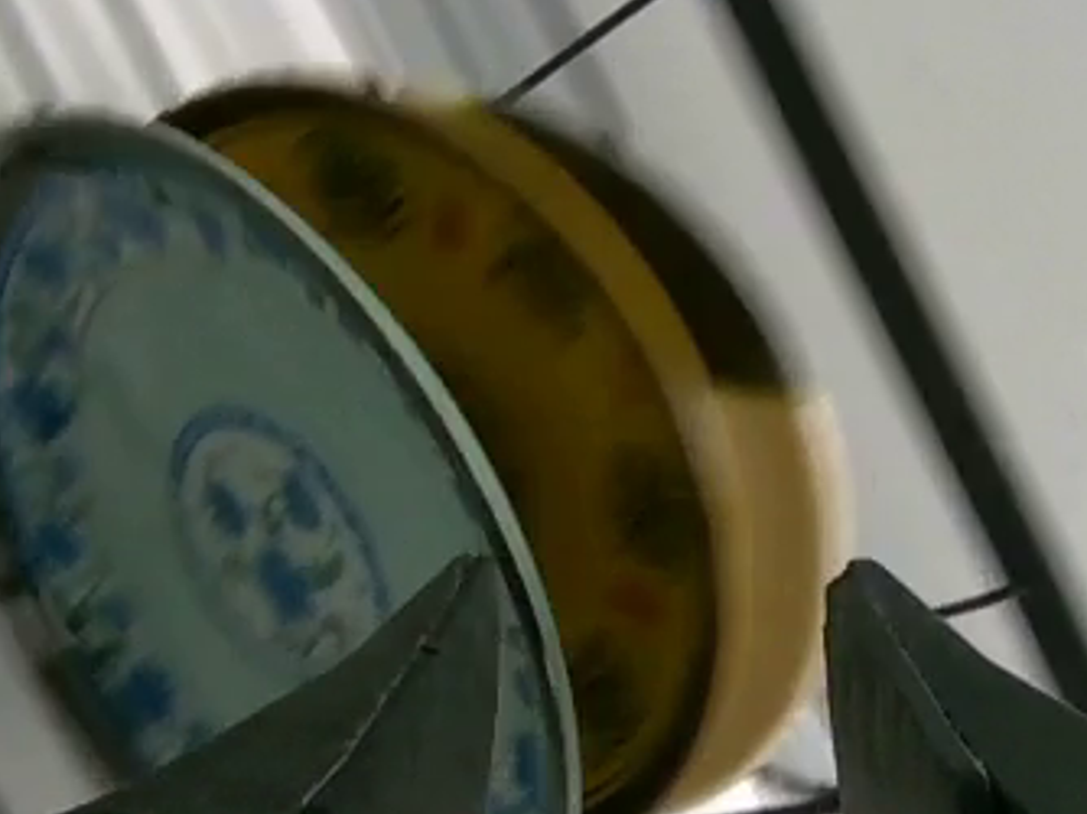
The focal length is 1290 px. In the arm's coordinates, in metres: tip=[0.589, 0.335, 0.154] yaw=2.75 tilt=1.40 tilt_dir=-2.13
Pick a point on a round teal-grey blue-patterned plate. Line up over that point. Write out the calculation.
Round teal-grey blue-patterned plate: pixel (203, 450)
Spot straight below the gripper: (103, 784)
Error right in the image ≈ -0.018 m (measured in the arm's xy plane; from this camera angle, the point appears right of the landing spot)
Error up in the image ≈ 0.044 m
Image right, in the arm's axes = (cos(yaw), sin(yaw)) = (cos(2.75), sin(2.75)) = (-0.924, 0.382)
Image up, in the arm's axes = (-sin(yaw), cos(yaw)) = (-0.382, -0.924)
Move = error right × image right + error up × image up = -0.018 × (-0.924, 0.382) + 0.044 × (-0.382, -0.924) = (0.000, -0.048) m
New position = tip + move = (0.589, 0.335) + (0.000, -0.048) = (0.589, 0.287) m
Distance to move = √(0.000² + (-0.048)²) = 0.048 m
Lined up before moving (within 0.02 m)? 0.048 ≥ 0.02, so no
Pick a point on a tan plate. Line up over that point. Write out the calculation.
Tan plate: pixel (522, 291)
Spot straight below the gripper: (103, 784)
Error right in the image ≈ 0.006 m
Error up in the image ≈ 0.061 m
Image right, in the arm's axes = (cos(yaw), sin(yaw)) = (cos(2.75), sin(2.75)) = (-0.924, 0.382)
Image up, in the arm's axes = (-sin(yaw), cos(yaw)) = (-0.382, -0.924)
Move = error right × image right + error up × image up = 0.006 × (-0.924, 0.382) + 0.061 × (-0.382, -0.924) = (-0.029, -0.054) m
New position = tip + move = (0.589, 0.335) + (-0.029, -0.054) = (0.560, 0.281) m
Distance to move = √((-0.029)² + (-0.054)²) = 0.061 m
Lined up before moving (within 0.02 m)? 0.061 ≥ 0.02, so no
